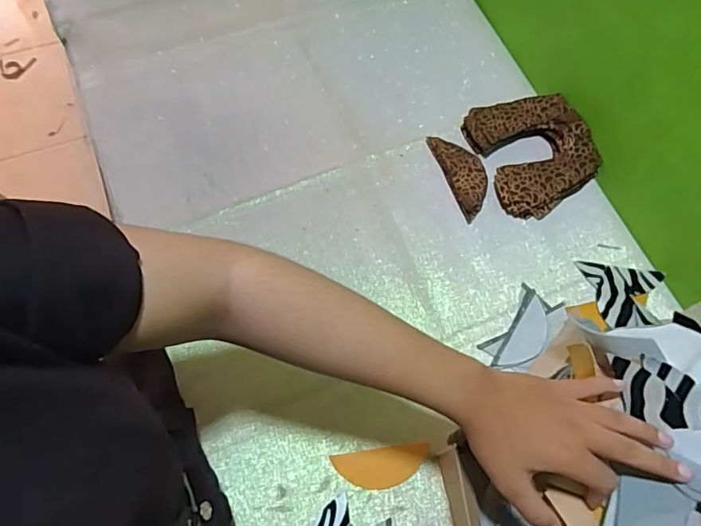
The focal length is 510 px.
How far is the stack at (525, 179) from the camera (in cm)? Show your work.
Endpoints: (481, 107), (540, 219)
True span: about 16.9 cm
Span in pixels = sqrt((540 - 481)^2 + (219 - 107)^2) = 127 px
Distance from the camera = focal length * true span / span in pixels = 510 * 16.9 / 127 = 67.9 cm
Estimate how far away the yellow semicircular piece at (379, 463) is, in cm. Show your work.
Endpoints: (331, 465), (429, 449)
True span: about 10.5 cm
Span in pixels = sqrt((429 - 331)^2 + (465 - 449)^2) = 99 px
Distance from the camera = focal length * true span / span in pixels = 510 * 10.5 / 99 = 54.1 cm
